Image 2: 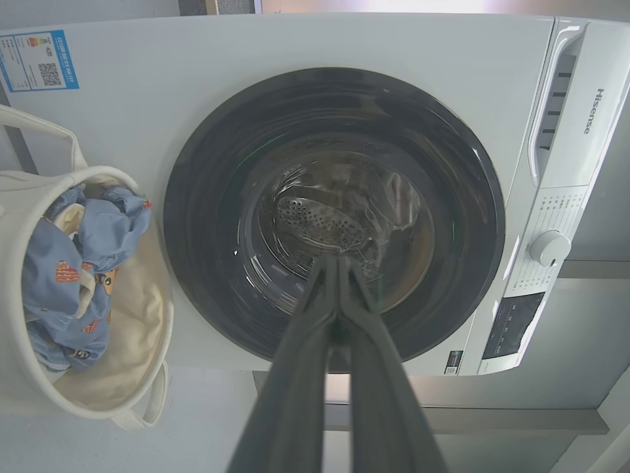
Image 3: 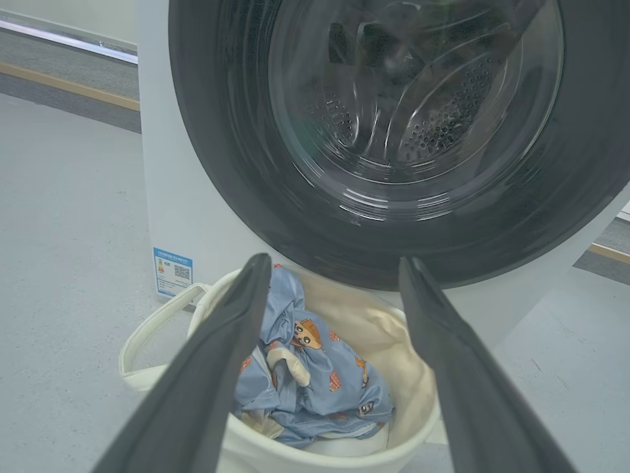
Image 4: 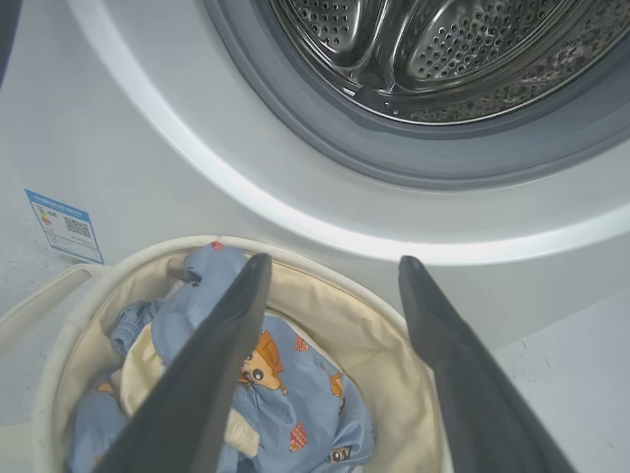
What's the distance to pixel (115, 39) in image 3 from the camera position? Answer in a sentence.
The depth is 117.4 cm.
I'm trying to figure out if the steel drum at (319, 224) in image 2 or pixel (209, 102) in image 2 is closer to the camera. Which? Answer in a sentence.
The closer one is pixel (209, 102) in image 2.
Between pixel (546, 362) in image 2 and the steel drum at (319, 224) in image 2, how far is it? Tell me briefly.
Approximately 182.3 cm.
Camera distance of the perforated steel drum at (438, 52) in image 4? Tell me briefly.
Around 46.9 cm.
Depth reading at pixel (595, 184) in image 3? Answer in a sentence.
It's roughly 29.6 cm from the lens.
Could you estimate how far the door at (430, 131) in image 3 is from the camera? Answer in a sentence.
It's roughly 37.9 cm from the lens.
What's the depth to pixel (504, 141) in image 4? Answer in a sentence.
Pixel (504, 141) in image 4 sits about 24.9 cm away.
